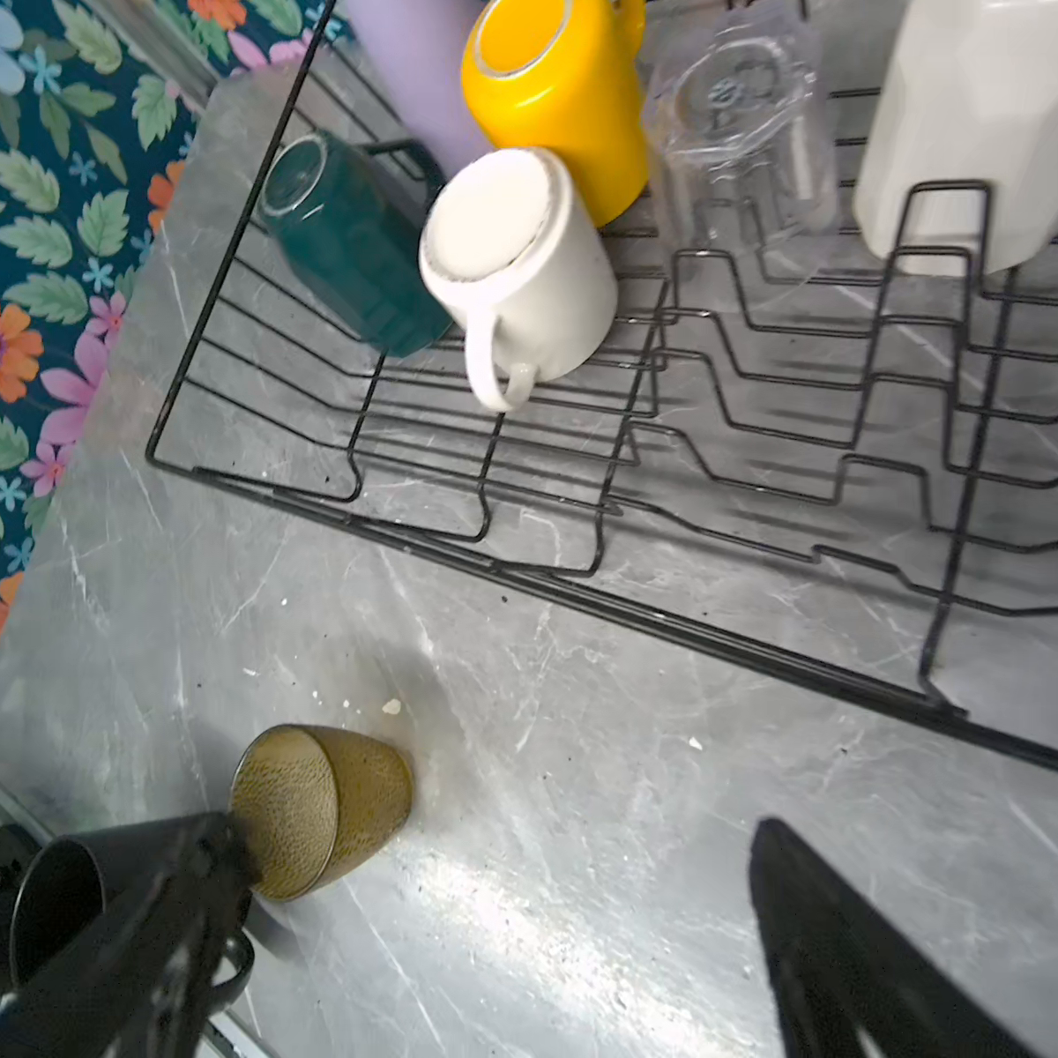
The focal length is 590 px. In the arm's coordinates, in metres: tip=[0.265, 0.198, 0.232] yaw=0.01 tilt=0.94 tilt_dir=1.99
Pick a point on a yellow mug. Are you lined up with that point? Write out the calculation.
Yellow mug: pixel (547, 56)
Spot straight below the gripper: (705, 784)
Gap right in the image ~ -0.008 m
Gap up in the image ~ 0.289 m
Image right, in the arm's axes = (cos(yaw), sin(yaw)) = (cos(0.01), sin(0.01)) = (1.000, 0.010)
Image up, in the arm's axes = (-sin(yaw), cos(yaw)) = (-0.010, 1.000)
Move = gap right * image right + gap up * image up = -0.008 * (1.000, 0.010) + 0.289 * (-0.010, 1.000) = (-0.011, 0.289) m
New position = tip + move = (0.265, 0.198) + (-0.011, 0.289) = (0.254, 0.487) m
Distance to move = sqrt((-0.011)**2 + 0.289**2) = 0.289 m
Lined up (within 0.02 m)? 0.289 >= 0.02, so no
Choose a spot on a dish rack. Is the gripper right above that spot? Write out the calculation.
Dish rack: pixel (935, 497)
Spot straight below the gripper: (705, 784)
Gap right in the image ~ 0.112 m
Gap up in the image ~ 0.111 m
Image right, in the arm's axes = (cos(yaw), sin(yaw)) = (cos(0.01), sin(0.01)) = (1.000, 0.010)
Image up, in the arm's axes = (-sin(yaw), cos(yaw)) = (-0.010, 1.000)
Move = gap right * image right + gap up * image up = 0.112 * (1.000, 0.010) + 0.111 * (-0.010, 1.000) = (0.111, 0.112) m
New position = tip + move = (0.265, 0.198) + (0.111, 0.112) = (0.376, 0.310) m
Distance to move = sqrt(0.111**2 + 0.112**2) = 0.158 m
Lined up (within 0.02 m)? 0.158 >= 0.02, so no
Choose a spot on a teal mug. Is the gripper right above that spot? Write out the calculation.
Teal mug: pixel (342, 218)
Spot straight below the gripper: (705, 784)
Gap right in the image ~ -0.125 m
Gap up in the image ~ 0.258 m
Image right, in the arm's axes = (cos(yaw), sin(yaw)) = (cos(0.01), sin(0.01)) = (1.000, 0.010)
Image up, in the arm's axes = (-sin(yaw), cos(yaw)) = (-0.010, 1.000)
Move = gap right * image right + gap up * image up = -0.125 * (1.000, 0.010) + 0.258 * (-0.010, 1.000) = (-0.128, 0.257) m
New position = tip + move = (0.265, 0.198) + (-0.128, 0.257) = (0.137, 0.455) m
Distance to move = sqrt((-0.128)**2 + 0.257**2) = 0.287 m
Lined up (within 0.02 m)? 0.287 >= 0.02, so no
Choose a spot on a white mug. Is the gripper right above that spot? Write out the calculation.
White mug: pixel (518, 273)
Spot straight below the gripper: (705, 784)
Gap right in the image ~ -0.036 m
Gap up in the image ~ 0.203 m
Image right, in the arm's axes = (cos(yaw), sin(yaw)) = (cos(0.01), sin(0.01)) = (1.000, 0.010)
Image up, in the arm's axes = (-sin(yaw), cos(yaw)) = (-0.010, 1.000)
Move = gap right * image right + gap up * image up = -0.036 * (1.000, 0.010) + 0.203 * (-0.010, 1.000) = (-0.038, 0.203) m
New position = tip + move = (0.265, 0.198) + (-0.038, 0.203) = (0.227, 0.401) m
Distance to move = sqrt((-0.038)**2 + 0.203**2) = 0.207 m
Lined up (within 0.02 m)? 0.207 >= 0.02, so no
